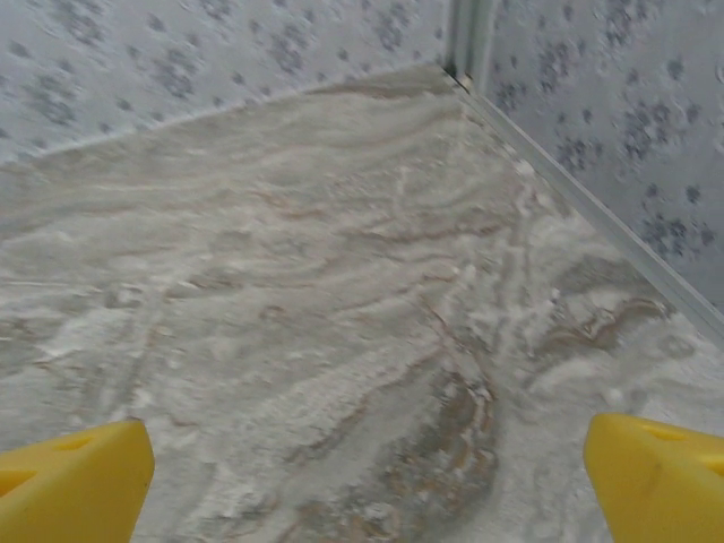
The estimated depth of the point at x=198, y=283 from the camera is 11.9in.
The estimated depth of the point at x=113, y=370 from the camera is 10.3in.
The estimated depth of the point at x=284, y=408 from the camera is 9.4in.
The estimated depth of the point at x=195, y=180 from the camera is 14.8in.
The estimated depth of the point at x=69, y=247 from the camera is 13.1in.
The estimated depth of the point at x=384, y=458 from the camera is 8.6in.
